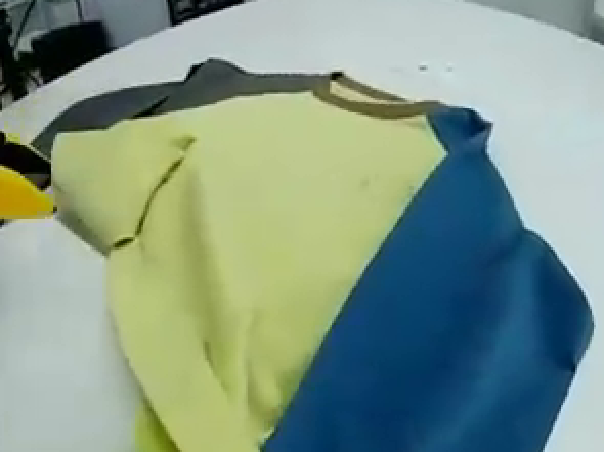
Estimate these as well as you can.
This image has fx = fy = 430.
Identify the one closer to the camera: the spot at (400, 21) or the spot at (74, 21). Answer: The spot at (400, 21).
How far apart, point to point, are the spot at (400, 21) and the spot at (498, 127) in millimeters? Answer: About 401mm.
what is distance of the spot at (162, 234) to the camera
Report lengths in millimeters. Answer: About 238mm.
